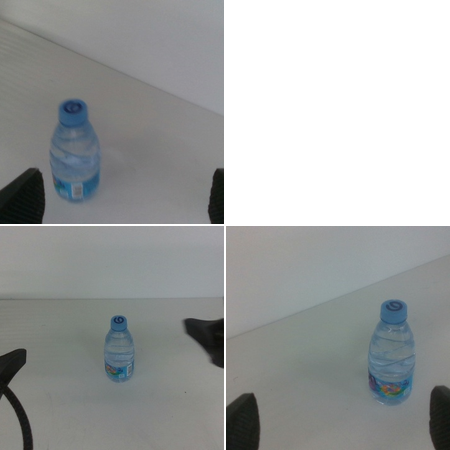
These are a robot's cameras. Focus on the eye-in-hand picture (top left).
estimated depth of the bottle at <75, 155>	0.32 meters.
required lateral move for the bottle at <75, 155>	Left.
